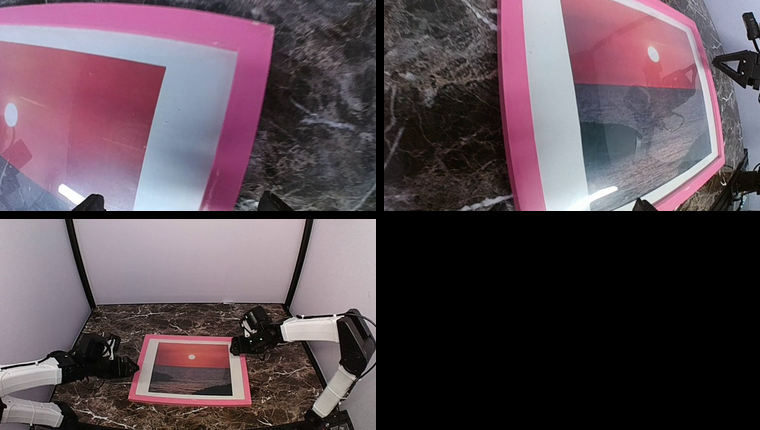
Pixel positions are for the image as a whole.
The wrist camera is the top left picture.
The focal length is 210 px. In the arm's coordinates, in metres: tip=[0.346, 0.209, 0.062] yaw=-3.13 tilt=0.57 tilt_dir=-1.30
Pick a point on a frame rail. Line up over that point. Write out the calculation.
Frame rail: pixel (248, 105)
Where the gripper would land: (191, 185)
Gap right in the picture: about 0.036 m
Gap up in the picture: about 0.051 m
Picture right, in the arm's axes = (cos(yaw), sin(yaw)) = (cos(-3.13), sin(-3.13)) = (-1.000, -0.012)
Picture up, in the arm's axes = (-sin(yaw), cos(yaw)) = (0.012, -1.000)
Move = gap right * picture right + gap up * picture up = 0.036 * (-1.000, -0.012) + 0.051 * (0.012, -1.000) = (-0.035, -0.051) m
Target = tip + move = (0.346, 0.209) + (-0.035, -0.051) = (0.311, 0.158) m
Distance to move = sqrt((-0.035)^2 + (-0.051)^2) = 0.062 m
Lined up already (within 0.02 m)? 0.062 >= 0.02, so no
